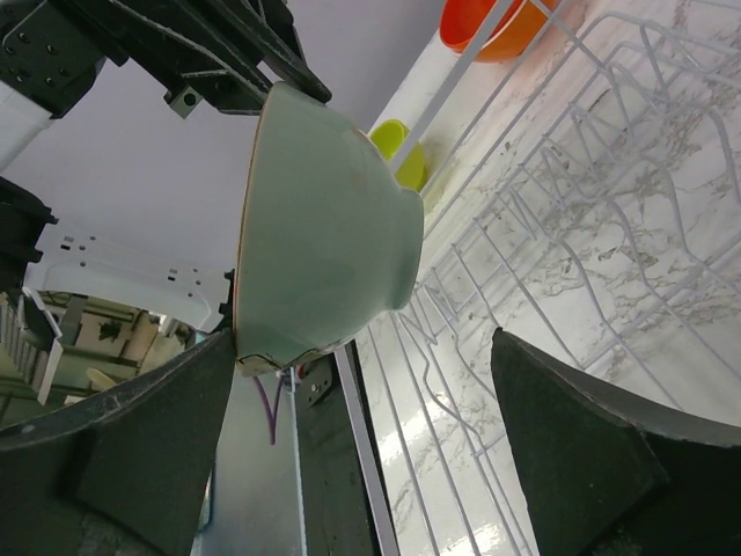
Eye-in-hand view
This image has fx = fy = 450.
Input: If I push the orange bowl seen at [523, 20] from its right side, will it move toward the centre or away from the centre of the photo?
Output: Toward the centre.
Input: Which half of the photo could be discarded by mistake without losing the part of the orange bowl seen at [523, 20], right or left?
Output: Left.
